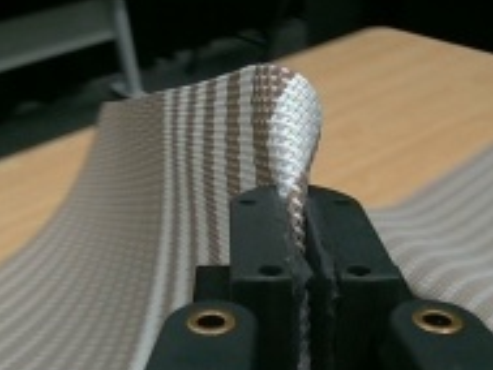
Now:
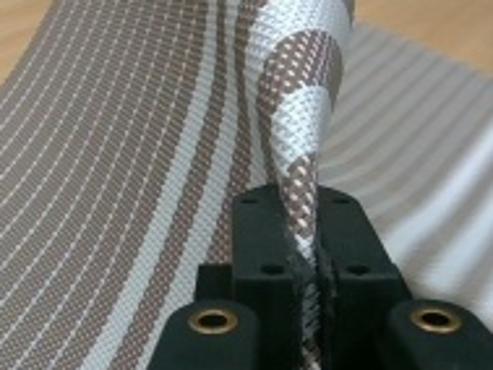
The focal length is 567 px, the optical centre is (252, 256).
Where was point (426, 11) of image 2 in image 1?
out of view
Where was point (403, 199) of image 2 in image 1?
out of view
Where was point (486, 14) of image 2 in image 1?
out of view
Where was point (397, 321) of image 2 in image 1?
on the gripper
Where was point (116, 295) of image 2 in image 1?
out of view
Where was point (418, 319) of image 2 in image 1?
on the gripper
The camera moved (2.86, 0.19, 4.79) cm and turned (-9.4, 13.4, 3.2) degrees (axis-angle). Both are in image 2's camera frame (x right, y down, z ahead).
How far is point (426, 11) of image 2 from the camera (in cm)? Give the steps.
Same point in image 1: out of view, so can't triangulate
Depth by eye ≈ 44.8 cm
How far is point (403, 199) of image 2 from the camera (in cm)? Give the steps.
Same point in image 1: out of view, so can't triangulate
Depth by eye ≈ 27.9 cm
